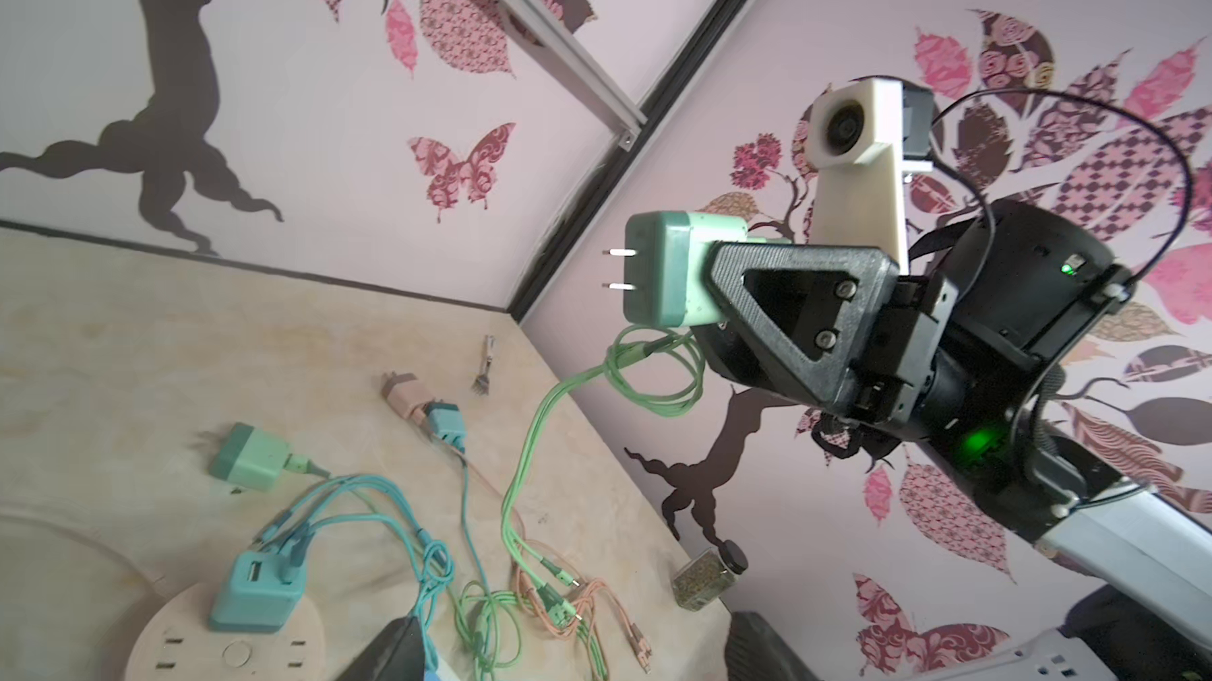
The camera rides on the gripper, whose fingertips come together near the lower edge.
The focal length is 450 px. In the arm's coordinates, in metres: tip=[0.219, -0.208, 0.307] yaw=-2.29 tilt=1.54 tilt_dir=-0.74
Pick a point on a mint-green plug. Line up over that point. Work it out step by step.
Mint-green plug: pixel (660, 271)
Where the gripper would land: below the image
Offset right in the image: about 0.004 m
Offset up in the image: about 0.108 m
Image right, in the arm's axes = (cos(yaw), sin(yaw)) = (cos(-2.29), sin(-2.29)) = (-0.659, -0.752)
Image up, in the arm's axes = (-sin(yaw), cos(yaw)) = (0.752, -0.659)
Move = offset right * image right + offset up * image up = 0.004 * (-0.659, -0.752) + 0.108 * (0.752, -0.659) = (0.079, -0.074) m
New position = tip + move = (0.219, -0.208) + (0.079, -0.074) = (0.298, -0.282) m
Distance to move = sqrt(0.079^2 + (-0.074)^2) = 0.108 m
Lined up already (within 0.02 m)? 0.108 >= 0.02, so no
